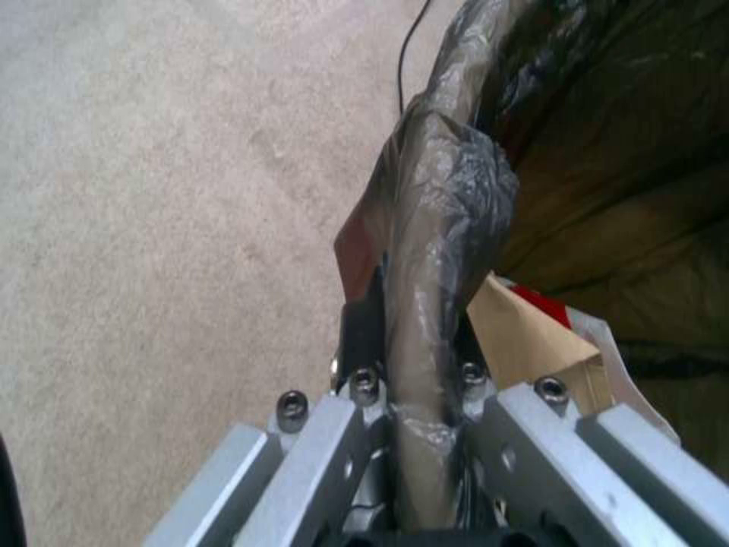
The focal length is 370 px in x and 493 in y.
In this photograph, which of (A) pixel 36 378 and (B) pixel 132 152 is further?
(B) pixel 132 152

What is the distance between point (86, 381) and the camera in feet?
1.523

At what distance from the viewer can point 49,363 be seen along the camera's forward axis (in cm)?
47.7

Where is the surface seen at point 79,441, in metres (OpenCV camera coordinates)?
(-0.334, 0.147, 0.433)

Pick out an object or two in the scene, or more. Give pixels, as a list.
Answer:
- dark brown bag (448, 198)

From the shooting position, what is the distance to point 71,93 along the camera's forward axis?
73.1cm

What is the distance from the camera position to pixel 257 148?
0.626m

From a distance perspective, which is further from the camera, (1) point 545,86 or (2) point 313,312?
(2) point 313,312

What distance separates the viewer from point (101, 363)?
47.3cm

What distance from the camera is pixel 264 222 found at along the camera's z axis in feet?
1.827

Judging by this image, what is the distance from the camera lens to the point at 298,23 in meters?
0.785

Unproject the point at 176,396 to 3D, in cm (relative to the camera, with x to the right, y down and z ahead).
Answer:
(-22.7, 11.1, 45.1)

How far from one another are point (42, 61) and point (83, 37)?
0.088 meters

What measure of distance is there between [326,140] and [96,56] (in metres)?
0.555

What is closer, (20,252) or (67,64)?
(20,252)

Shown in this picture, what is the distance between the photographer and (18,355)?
19.13 inches

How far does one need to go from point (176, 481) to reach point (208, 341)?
128 mm

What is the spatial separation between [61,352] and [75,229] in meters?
0.168
